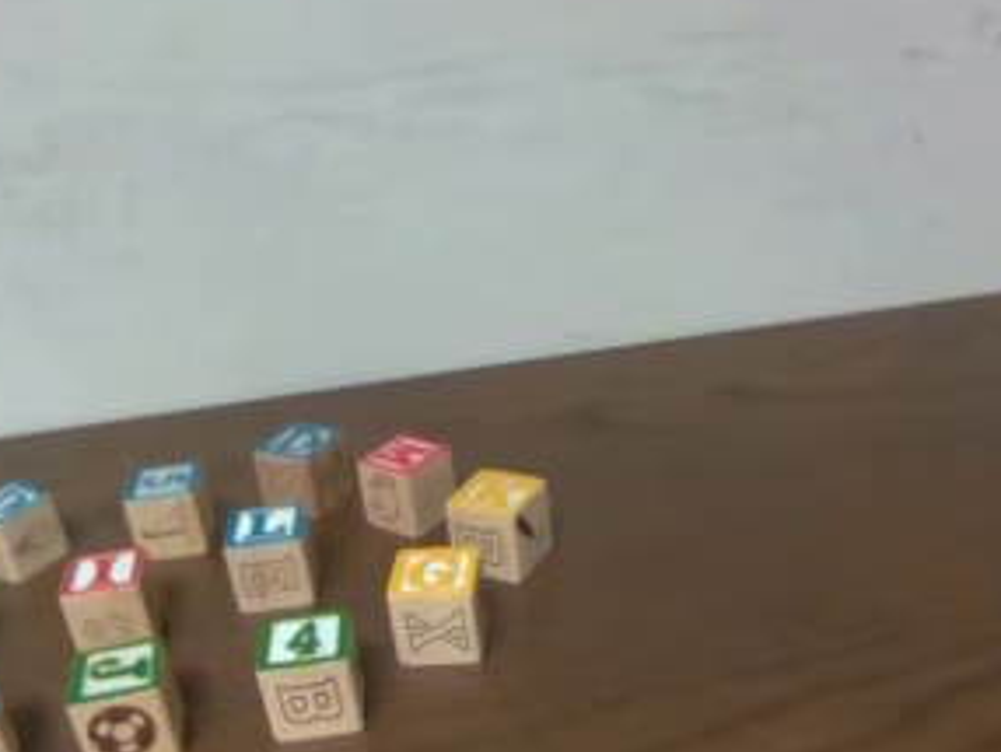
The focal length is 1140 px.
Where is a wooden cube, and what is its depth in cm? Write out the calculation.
Location: (120, 676)
Edge pixels: (73, 719), (175, 694)
Span in the image = √((175 − 73)² + (719 − 694)²) = 105 px
Real span ≈ 3.3 cm
Depth = focal length × real span ÷ span in the image = 1140 × 3.3 ÷ 105 = 35.8 cm
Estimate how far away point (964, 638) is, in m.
0.376
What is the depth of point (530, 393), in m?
0.584
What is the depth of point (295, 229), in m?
0.578
